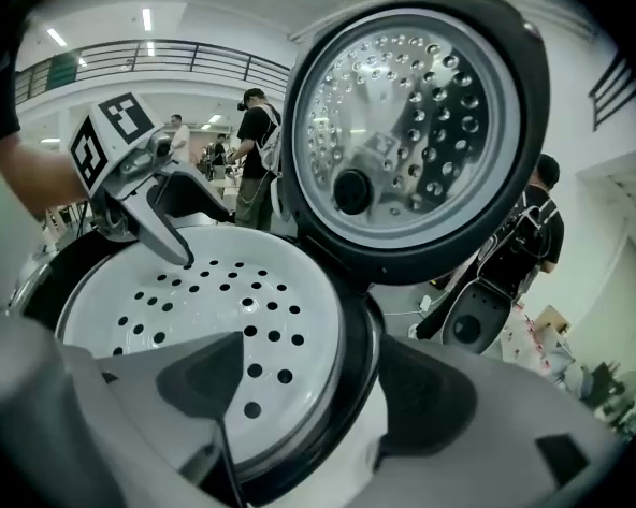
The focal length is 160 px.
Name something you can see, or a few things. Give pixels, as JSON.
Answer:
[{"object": "white perforated steamer tray", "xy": [216, 307]}]

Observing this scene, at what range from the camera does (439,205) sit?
0.098m

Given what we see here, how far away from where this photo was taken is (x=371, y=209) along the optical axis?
14.6 centimetres

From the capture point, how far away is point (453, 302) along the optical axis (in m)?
0.802

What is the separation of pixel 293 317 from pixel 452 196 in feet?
0.478

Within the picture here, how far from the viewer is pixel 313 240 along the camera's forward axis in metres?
0.203

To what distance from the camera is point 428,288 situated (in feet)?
6.204

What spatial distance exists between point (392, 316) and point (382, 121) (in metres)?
1.593

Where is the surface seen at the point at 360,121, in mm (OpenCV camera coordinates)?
(41, -126, 127)

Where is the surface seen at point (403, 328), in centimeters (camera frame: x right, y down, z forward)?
(76.7, 65.9, 127.7)

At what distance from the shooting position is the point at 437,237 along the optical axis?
98mm

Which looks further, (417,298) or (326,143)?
(417,298)

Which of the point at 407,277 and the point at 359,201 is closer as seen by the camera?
the point at 407,277

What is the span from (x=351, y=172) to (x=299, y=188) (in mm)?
80

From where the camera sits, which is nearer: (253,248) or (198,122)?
(253,248)

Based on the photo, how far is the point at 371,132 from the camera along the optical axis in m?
0.124

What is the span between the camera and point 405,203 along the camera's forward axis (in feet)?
0.393

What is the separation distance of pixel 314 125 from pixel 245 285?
200 millimetres
